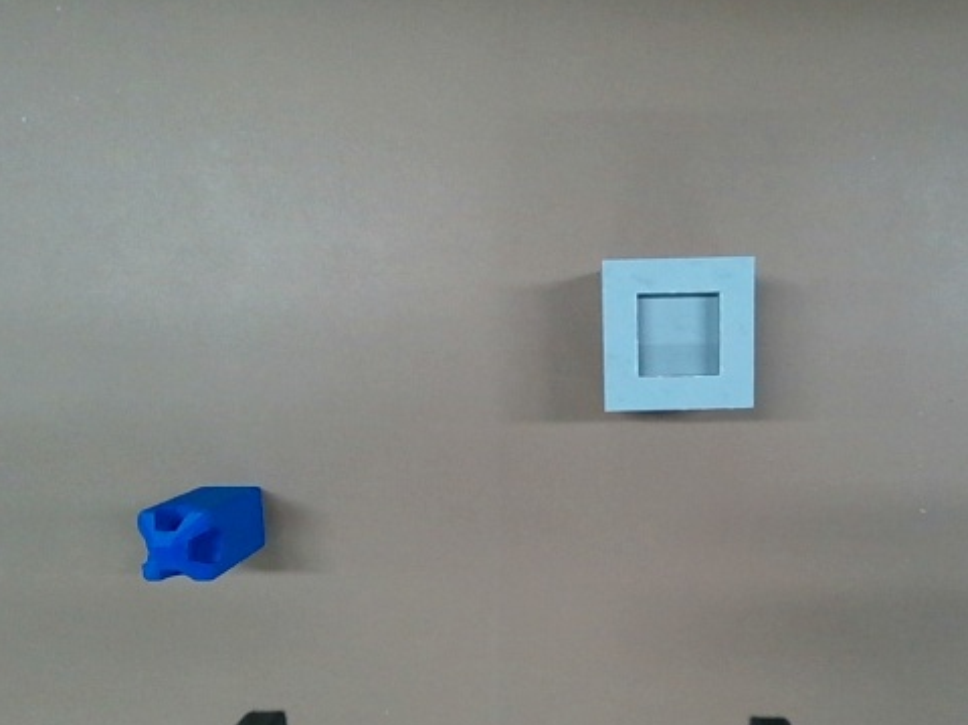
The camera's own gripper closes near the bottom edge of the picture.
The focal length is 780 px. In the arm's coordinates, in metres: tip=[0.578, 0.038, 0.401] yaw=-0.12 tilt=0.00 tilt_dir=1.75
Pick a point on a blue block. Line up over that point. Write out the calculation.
Blue block: pixel (678, 314)
Spot straight below the gripper: (570, 450)
Error right in the image ≈ 0.068 m
Error up in the image ≈ 0.092 m
Image right, in the arm's axes = (cos(yaw), sin(yaw)) = (cos(-0.12), sin(-0.12)) = (0.993, -0.120)
Image up, in the arm's axes = (-sin(yaw), cos(yaw)) = (0.120, 0.993)
Move = error right * image right + error up * image up = 0.068 * (0.993, -0.120) + 0.092 * (0.120, 0.993) = (0.079, 0.083) m
New position = tip + move = (0.578, 0.038) + (0.079, 0.083) = (0.657, 0.121) m
Distance to move = sqrt(0.079^2 + 0.083^2) = 0.115 m
Lined up before the move (within 0.02 m)? 0.115 >= 0.02, so no
